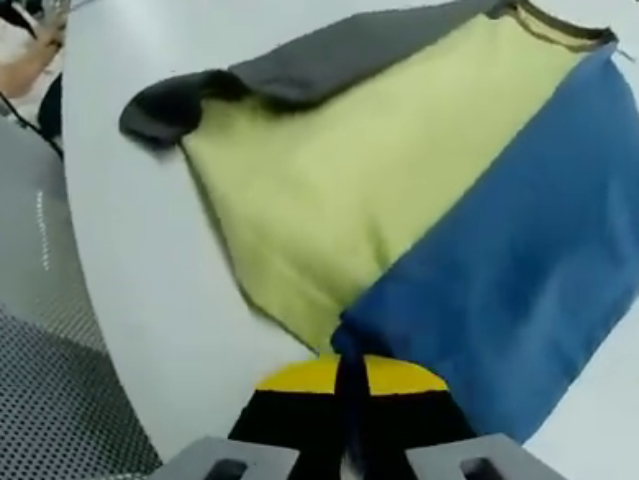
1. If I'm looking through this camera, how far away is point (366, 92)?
Estimated at 0.211m.
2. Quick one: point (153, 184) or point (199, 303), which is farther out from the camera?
Point (153, 184), by depth.
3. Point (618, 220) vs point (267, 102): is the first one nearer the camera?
yep
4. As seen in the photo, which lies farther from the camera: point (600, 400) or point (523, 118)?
Looks like point (523, 118).
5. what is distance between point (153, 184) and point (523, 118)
roughly 0.243m
